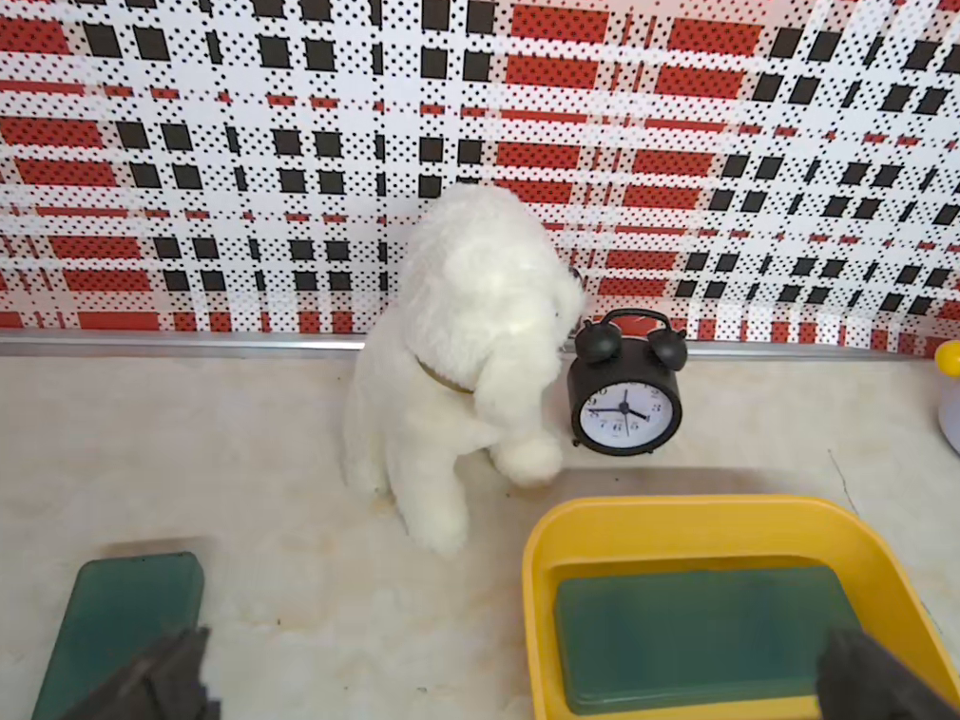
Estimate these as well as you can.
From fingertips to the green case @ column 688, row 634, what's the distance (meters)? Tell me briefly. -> Roughly 0.352 m.
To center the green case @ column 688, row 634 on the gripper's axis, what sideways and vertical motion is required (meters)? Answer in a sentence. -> It's 0.114 m right and 0.263 m down in the gripper's frame.
